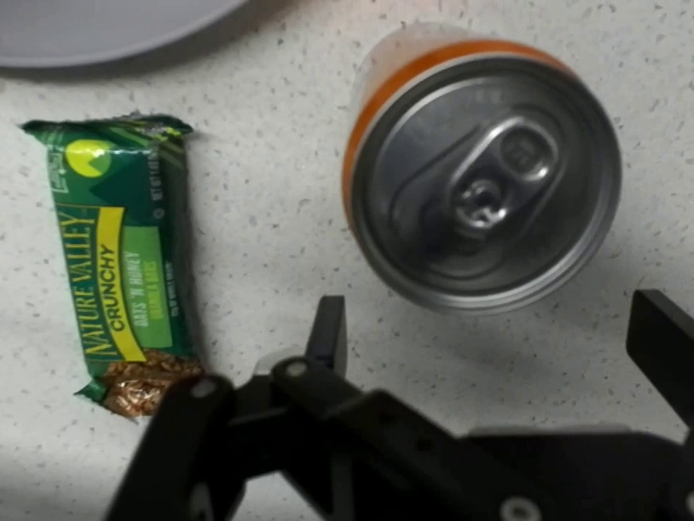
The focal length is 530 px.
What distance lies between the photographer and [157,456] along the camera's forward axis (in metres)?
0.090

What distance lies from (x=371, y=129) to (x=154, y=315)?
14.5 cm

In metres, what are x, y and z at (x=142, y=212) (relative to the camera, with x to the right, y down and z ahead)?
(-0.072, -0.017, 0.194)

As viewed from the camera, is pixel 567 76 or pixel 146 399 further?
pixel 146 399

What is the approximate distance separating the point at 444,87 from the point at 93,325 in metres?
0.175

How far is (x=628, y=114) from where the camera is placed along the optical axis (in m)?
0.194

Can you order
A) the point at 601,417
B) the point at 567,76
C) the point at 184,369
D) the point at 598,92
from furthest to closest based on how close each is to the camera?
the point at 601,417, the point at 184,369, the point at 598,92, the point at 567,76

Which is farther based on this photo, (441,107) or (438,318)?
(438,318)

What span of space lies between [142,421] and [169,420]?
0.605ft

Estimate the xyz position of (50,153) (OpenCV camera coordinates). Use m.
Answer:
(-0.100, -0.036, 0.187)

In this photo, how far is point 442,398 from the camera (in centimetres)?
25.7

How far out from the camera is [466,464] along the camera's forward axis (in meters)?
0.076

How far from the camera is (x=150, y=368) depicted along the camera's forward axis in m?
0.225

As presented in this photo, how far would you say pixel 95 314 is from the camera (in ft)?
0.695

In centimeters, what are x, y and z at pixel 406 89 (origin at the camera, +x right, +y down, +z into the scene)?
(1.1, -3.2, 9.7)

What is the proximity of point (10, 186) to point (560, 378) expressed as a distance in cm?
25.1

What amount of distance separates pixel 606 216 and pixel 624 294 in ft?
0.469

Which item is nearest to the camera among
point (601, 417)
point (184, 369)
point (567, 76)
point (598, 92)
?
point (567, 76)

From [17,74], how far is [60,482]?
0.201m

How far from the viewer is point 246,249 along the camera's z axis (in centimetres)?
22.3

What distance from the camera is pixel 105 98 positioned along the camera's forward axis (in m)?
0.198

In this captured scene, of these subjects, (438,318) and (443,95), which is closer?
(443,95)

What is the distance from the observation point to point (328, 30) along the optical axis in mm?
185
